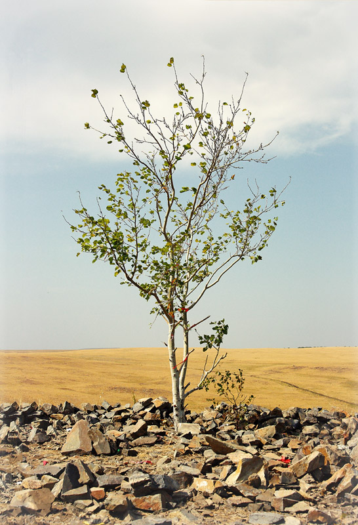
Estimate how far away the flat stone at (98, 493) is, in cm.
509.0
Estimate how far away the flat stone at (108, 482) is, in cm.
533.6
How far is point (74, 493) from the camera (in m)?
5.062
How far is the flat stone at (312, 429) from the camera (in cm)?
850.0
